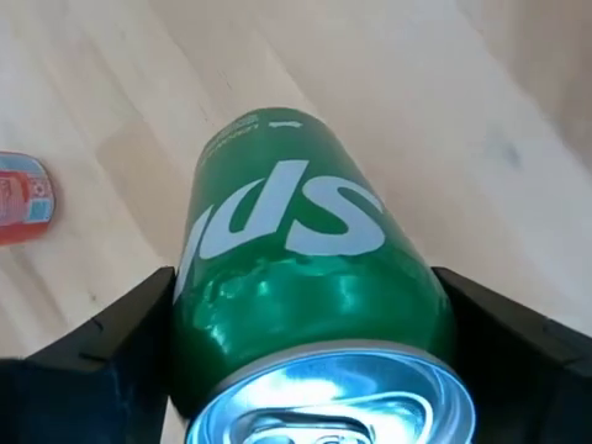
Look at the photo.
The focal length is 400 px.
lens-to-pixel <513, 65> distance ... 22 centimetres
line length pixel <513, 65> to pixel <286, 274> ... 22 centimetres
nearer to lens (pixel <3, 207> / pixel <286, 274>) ... pixel <286, 274>
larger camera distance pixel <407, 211> or pixel <327, 246> ... pixel <407, 211>
